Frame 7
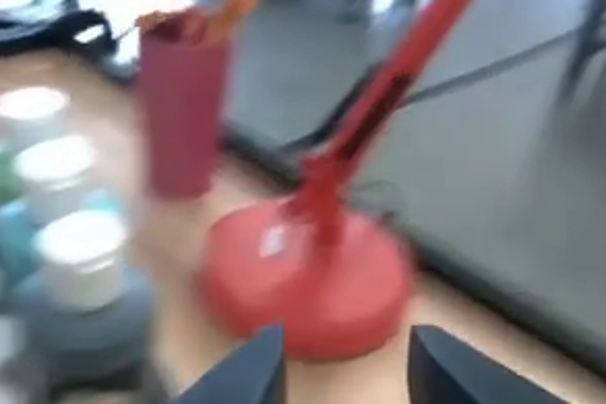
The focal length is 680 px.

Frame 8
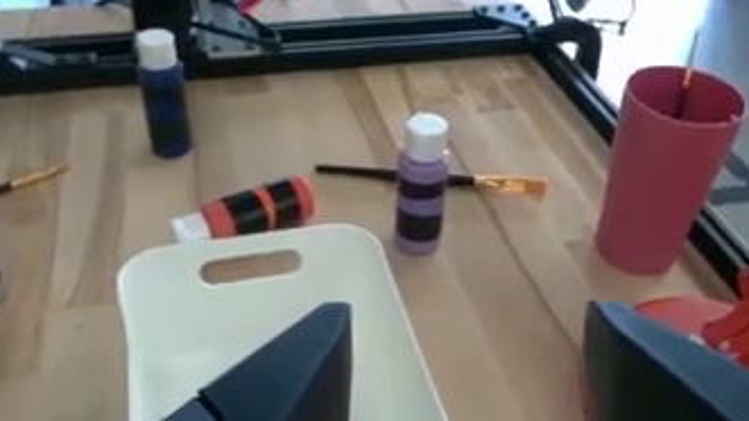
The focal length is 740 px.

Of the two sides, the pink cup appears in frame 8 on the right.
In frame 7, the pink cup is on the left.
